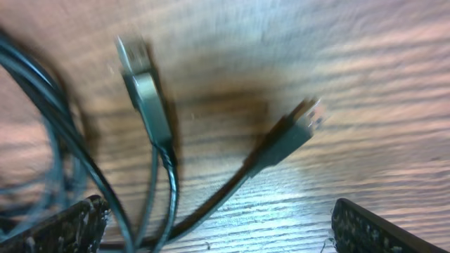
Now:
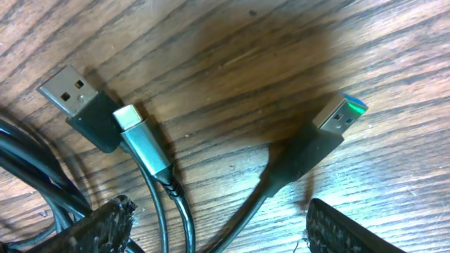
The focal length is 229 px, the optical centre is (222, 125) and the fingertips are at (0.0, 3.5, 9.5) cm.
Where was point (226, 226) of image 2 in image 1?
[204, 205]
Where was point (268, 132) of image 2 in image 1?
[256, 125]
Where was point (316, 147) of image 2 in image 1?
[292, 137]
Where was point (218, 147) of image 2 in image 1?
[215, 131]
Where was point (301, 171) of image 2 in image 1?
[280, 156]
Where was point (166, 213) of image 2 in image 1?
[157, 182]
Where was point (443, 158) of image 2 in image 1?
[373, 169]
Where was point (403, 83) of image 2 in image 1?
[352, 108]
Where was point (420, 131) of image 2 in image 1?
[360, 144]
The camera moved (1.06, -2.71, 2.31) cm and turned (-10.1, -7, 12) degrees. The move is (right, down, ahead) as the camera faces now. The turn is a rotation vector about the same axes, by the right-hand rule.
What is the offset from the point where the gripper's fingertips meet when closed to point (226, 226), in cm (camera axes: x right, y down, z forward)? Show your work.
Match in image 1: (204, 205)
Lens distortion: small
Corrected for the turn = (204, 205) rotated by (10.1, 7, -12) degrees = (244, 161)
Parallax in y = 161 - 226 = -65 px
Pixels from centre = 161 - 125 = 36 px
Depth = (focal length * move down - pixels from centre * move ahead) / parallax = (229 * (-2.71) - 36 * 2.31) / (-65) = (-620.59 - 83.16) / (-65) = -703.75 / (-65) = 10.8 cm
Right of the camera = (x - centre x) * depth / focal length = (226 - 222) * 10.8 / 229 = 0.2 cm
Down from the camera = (y - centre y) * depth / focal length = (226 - 125) * 10.8 / 229 = 4.8 cm
Offset = (right, down, depth) - fingertips = (0.2, 4.8, 10.8) - (0.0, 3.5, 9.5) = (0.2, 1.3, 1.3) cm
Would the fingertips close on that exact spot? maybe
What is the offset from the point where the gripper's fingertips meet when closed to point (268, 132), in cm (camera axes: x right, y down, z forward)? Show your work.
Match in image 1: (256, 125)
Lens distortion: small
Corrected for the turn = (256, 125) rotated by (10.1, 7, -12) degrees = (281, 73)
Parallax in y = 73 - 132 = -59 px
Pixels from centre = 73 - 125 = -52 px
Depth = (focal length * move down - pixels from centre * move ahead) / parallax = (229 * (-2.71) - (-52) * 2.31) / (-59) = (-620.59 - (-120.12)) / (-59) = -500.47 / (-59) = 8.5 cm
Right of the camera = (x - centre x) * depth / focal length = (268 - 222) * 8.5 / 229 = 1.7 cm
Down from the camera = (y - centre y) * depth / focal length = (132 - 125) * 8.5 / 229 = 0.3 cm
Offset = (right, down, depth) - fingertips = (1.7, 0.3, 8.5) - (0.0, 3.5, 9.5) = (1.7, -3.2, -1.0) cm
Would the fingertips close on that exact spot? no
